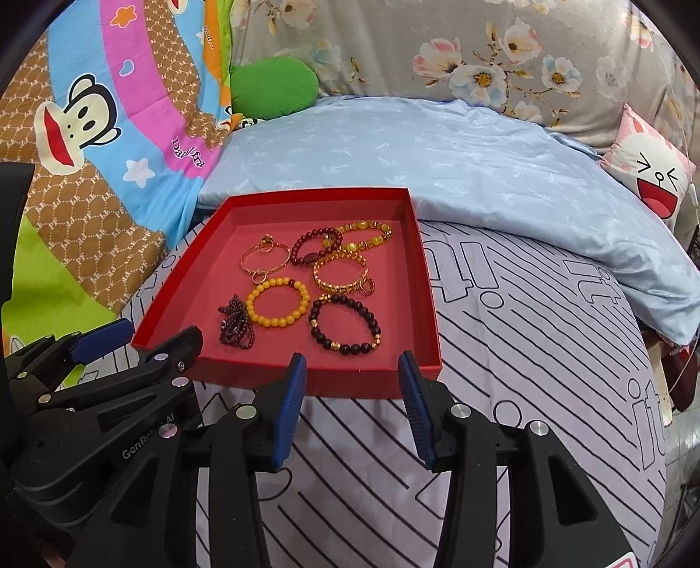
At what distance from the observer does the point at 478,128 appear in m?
0.622

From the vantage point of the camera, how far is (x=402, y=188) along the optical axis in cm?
30.8

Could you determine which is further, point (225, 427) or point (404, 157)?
point (404, 157)

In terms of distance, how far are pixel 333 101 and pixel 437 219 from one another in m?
0.805

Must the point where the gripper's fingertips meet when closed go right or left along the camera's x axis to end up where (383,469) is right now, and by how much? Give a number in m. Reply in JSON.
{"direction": "right", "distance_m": 0.020}

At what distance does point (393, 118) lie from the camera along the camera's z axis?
0.636 metres

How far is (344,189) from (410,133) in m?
0.350

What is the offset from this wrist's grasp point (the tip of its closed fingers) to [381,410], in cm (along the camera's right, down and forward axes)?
(2.1, 4.7, 5.1)

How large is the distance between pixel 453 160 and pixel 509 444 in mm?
464

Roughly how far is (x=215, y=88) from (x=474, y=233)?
75.7 centimetres

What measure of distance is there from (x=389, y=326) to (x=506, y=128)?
2.726 feet

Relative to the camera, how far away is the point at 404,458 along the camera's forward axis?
156mm

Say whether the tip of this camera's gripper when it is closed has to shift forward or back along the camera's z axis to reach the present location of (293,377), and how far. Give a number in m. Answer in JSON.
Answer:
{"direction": "back", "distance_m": 0.028}

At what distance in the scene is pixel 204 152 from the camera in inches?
18.10

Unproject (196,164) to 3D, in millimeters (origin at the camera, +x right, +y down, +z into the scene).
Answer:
(-308, -259, 431)

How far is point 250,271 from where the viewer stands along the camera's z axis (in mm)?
283

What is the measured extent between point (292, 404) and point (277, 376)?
0.081 meters

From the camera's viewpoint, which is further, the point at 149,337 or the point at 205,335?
the point at 205,335

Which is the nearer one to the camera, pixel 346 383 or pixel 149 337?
pixel 346 383

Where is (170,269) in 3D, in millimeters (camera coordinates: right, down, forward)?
(-240, -32, 302)

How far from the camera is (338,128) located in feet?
1.855

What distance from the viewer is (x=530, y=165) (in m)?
0.433

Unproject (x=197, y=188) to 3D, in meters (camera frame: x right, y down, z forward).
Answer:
(-0.257, -0.177, 0.379)

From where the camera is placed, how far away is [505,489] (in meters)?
0.128

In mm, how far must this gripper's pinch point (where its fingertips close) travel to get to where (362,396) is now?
64

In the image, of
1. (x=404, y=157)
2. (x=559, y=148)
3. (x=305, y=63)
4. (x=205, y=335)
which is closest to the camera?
(x=205, y=335)

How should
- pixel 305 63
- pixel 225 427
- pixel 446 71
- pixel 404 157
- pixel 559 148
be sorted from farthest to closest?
1. pixel 305 63
2. pixel 446 71
3. pixel 559 148
4. pixel 404 157
5. pixel 225 427
